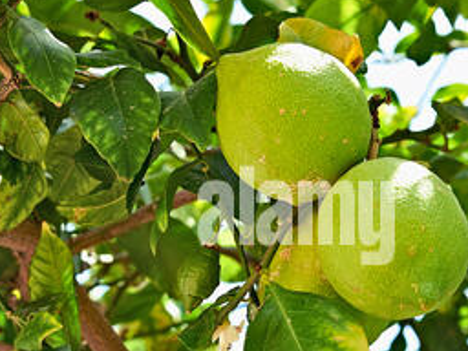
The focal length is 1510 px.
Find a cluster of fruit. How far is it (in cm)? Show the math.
Pixel: (366, 200)
Endpoints: (238, 53), (432, 306)
Size in pixels = sqrt((432 - 238)^2 + (306 - 53)^2) = 319 px
Physical size: about 13.0 cm
Distance = focal length * physical size / size in pixels = 1510 * 13.0 / 319 = 61.5 cm
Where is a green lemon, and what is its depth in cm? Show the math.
Pixel: (393, 238)
Endpoints: (359, 165), (426, 311)
Size in pixels = sqrt((426 - 359)^2 + (311 - 165)^2) = 161 px
Physical size: about 6.5 cm
Distance = focal length * physical size / size in pixels = 1510 * 6.5 / 161 = 61.0 cm
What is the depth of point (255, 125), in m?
0.62
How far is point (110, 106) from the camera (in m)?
0.61
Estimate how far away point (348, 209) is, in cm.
60.8
